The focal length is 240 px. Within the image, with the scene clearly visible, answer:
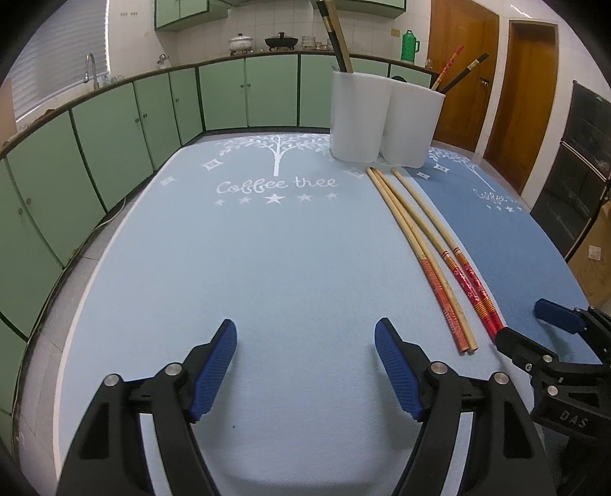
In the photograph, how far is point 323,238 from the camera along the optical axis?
186mm

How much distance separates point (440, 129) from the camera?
2065 mm

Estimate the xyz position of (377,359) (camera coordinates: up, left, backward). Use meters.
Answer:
(-0.057, -0.041, -0.121)

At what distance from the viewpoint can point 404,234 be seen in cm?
19.4

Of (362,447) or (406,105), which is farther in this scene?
(406,105)

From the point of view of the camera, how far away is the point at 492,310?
13.4 cm

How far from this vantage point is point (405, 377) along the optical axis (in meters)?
0.075

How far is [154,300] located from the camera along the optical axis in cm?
14.1

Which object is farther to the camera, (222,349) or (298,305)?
(298,305)

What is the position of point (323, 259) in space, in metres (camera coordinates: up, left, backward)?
(0.000, -0.013, -0.171)

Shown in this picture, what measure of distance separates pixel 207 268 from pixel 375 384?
0.449ft

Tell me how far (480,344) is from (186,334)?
19.7 cm

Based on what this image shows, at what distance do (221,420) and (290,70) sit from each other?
213.3cm

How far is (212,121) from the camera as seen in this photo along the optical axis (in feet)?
6.033

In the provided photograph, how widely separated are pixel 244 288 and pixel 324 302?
0.054m

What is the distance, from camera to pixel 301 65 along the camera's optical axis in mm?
1424

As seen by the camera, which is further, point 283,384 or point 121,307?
point 121,307
